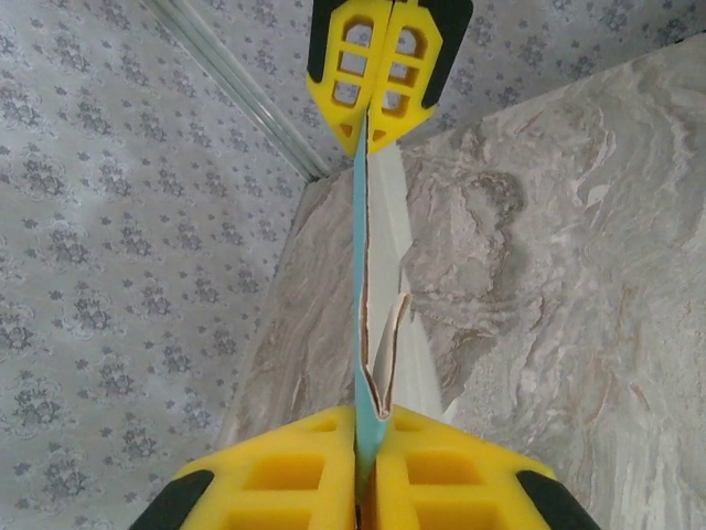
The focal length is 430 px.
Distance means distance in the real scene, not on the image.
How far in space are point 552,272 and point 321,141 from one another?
22.84 inches

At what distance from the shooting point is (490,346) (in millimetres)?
462

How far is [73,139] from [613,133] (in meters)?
0.690

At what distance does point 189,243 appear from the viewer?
0.671 metres

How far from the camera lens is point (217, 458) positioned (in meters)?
0.067

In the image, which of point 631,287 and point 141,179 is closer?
point 631,287

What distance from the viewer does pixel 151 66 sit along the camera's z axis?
680 mm

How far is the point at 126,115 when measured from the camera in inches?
24.70

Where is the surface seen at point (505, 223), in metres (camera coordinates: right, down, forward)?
(0.186, -0.053, 0.546)

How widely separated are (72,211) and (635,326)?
644 millimetres

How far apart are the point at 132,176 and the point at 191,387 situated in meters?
0.315

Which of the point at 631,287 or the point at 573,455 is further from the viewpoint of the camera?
the point at 631,287

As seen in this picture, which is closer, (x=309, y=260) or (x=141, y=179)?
(x=141, y=179)

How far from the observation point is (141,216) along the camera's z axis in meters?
0.616

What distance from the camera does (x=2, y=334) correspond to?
458 millimetres

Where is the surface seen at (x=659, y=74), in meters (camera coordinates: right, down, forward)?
(0.382, -0.243, 0.544)

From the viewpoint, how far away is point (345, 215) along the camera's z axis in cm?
76.0
